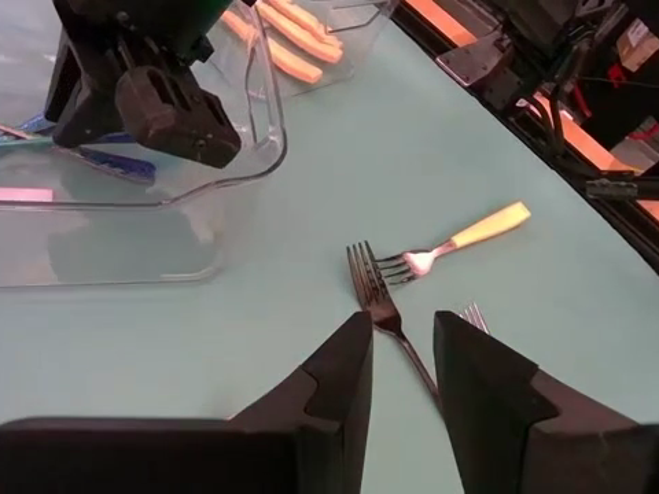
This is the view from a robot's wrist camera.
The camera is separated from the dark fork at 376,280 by 322 mm.
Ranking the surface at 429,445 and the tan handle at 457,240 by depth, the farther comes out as the tan handle at 457,240.
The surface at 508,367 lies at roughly 73 mm from the camera.
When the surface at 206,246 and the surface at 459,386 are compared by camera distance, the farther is the surface at 206,246.
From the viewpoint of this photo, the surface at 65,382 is 228 mm away.
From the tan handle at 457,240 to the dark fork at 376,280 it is 95 mm.
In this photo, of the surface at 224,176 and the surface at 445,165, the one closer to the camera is the surface at 224,176.
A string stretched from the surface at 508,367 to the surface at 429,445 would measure 228 mm.
